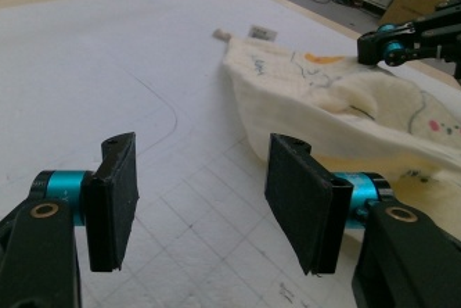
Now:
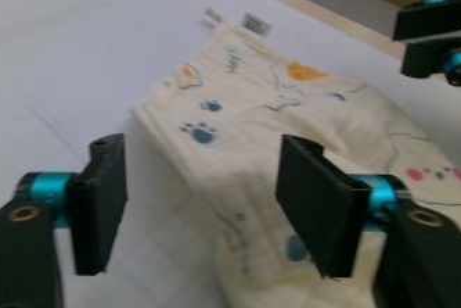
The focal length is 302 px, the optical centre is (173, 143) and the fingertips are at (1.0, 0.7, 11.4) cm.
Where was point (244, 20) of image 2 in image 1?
[250, 31]
